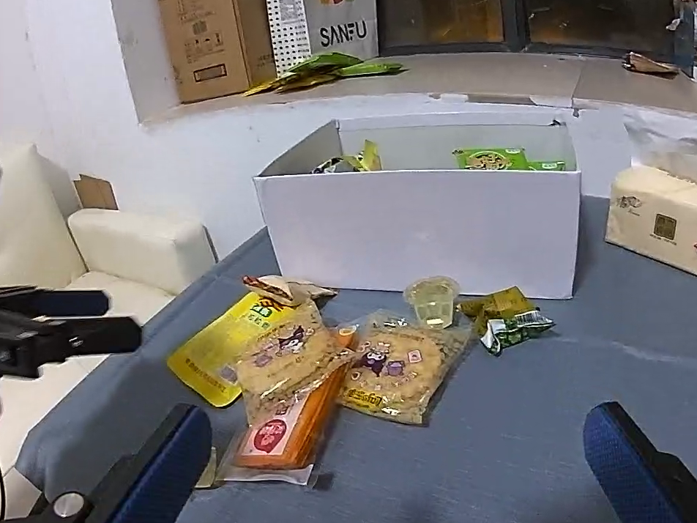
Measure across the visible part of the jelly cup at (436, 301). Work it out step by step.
True span ≈ 4.3 cm
Endpoints: (404, 295), (455, 305)
Span in pixels = sqrt((455 - 404)^2 + (305 - 295)^2) = 52 px
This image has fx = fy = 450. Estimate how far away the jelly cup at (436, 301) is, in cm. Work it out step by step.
Distance from the camera = focal length * true span / span in pixels = 450 * 4.3 / 52 = 37.2 cm
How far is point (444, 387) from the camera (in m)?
0.314
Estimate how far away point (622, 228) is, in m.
0.419
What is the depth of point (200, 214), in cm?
94.0
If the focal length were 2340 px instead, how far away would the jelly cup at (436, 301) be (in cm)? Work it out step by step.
Distance from the camera = focal length * true span / span in pixels = 2340 * 4.3 / 52 = 193.5 cm
